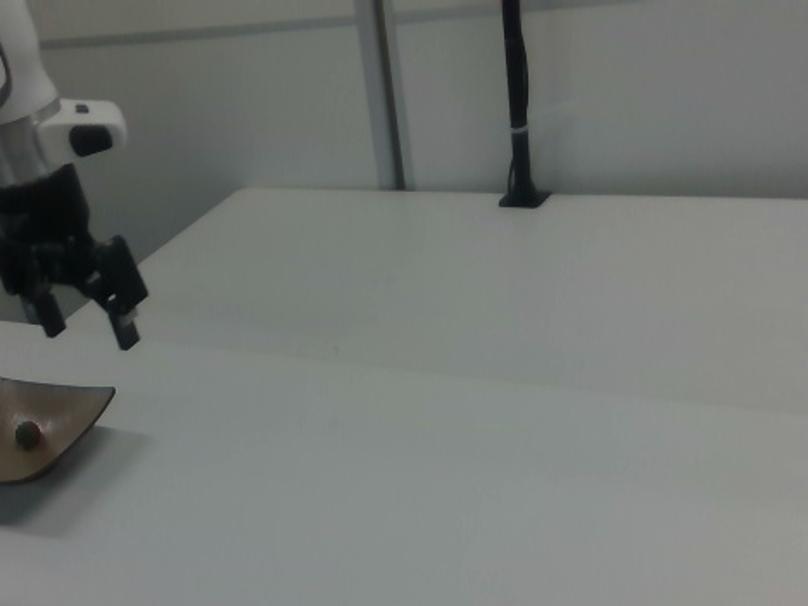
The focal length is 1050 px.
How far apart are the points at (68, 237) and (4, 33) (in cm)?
16.8
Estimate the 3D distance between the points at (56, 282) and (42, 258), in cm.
2.5
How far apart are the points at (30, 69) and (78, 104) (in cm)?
5.8
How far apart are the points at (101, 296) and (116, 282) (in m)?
0.030
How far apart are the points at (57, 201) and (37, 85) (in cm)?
9.1
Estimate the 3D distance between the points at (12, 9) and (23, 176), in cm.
12.3
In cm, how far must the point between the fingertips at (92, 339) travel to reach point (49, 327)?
4.6
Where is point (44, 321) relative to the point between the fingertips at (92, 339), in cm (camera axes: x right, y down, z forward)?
-4.6, -1.6, 0.6
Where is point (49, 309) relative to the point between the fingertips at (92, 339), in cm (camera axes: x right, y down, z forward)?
-4.2, -2.8, 0.9
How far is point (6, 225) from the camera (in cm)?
86.2
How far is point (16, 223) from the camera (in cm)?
85.4
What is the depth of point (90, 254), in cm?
87.8
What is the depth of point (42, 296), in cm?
95.7
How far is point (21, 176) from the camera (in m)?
0.822
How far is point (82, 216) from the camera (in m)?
0.873
